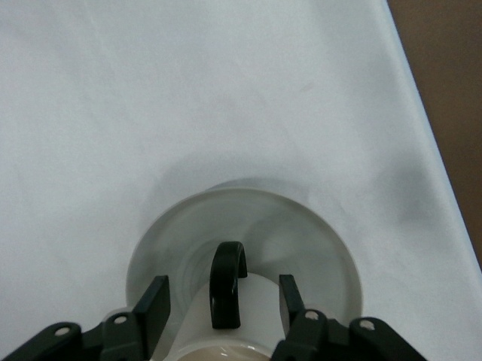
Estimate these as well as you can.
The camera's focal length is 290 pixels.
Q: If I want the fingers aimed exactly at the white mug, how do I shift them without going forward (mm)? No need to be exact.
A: 15 mm to the right and 26 mm down, then it's aligned.
